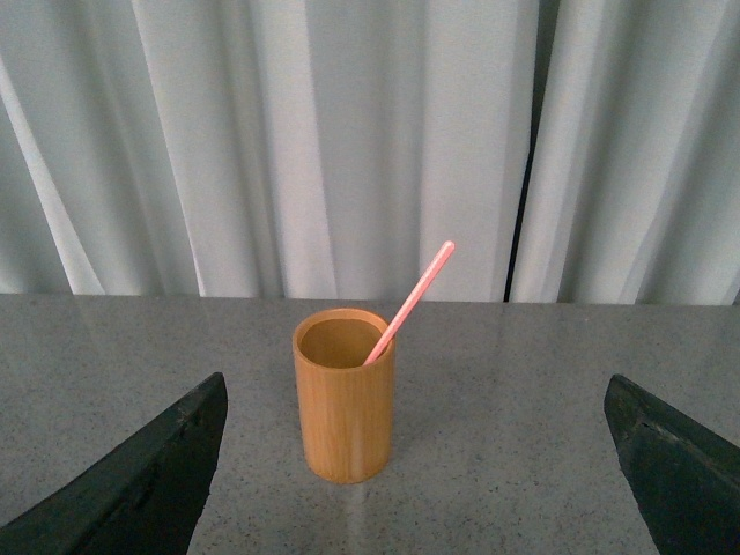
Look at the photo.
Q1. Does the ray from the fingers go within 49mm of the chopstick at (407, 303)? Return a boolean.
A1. False

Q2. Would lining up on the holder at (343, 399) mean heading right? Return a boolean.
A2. False

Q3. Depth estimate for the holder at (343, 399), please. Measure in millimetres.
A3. ~337mm.

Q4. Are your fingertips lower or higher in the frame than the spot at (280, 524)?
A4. Higher.

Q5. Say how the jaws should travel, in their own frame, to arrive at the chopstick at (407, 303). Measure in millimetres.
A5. 18mm right; 112mm down; 209mm forward.

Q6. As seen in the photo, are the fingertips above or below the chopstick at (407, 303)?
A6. Below.

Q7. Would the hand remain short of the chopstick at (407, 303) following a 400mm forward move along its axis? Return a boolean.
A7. False

